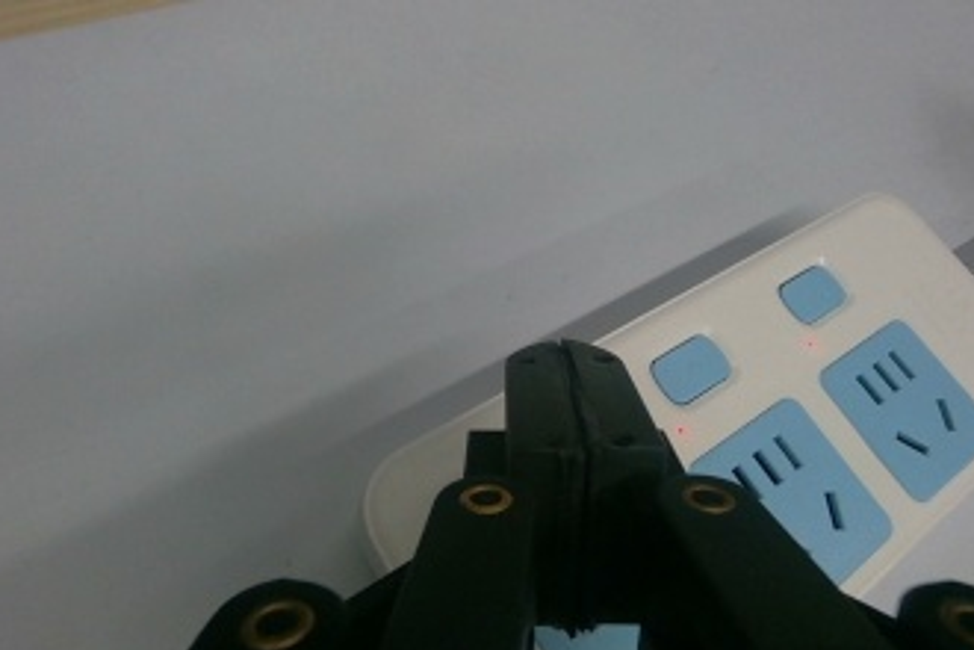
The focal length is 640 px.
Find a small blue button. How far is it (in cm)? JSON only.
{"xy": [692, 367], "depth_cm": 13.7}
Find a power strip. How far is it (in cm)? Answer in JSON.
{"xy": [845, 379], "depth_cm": 14.4}
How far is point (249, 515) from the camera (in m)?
0.135
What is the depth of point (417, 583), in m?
0.059
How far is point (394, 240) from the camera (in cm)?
17.0
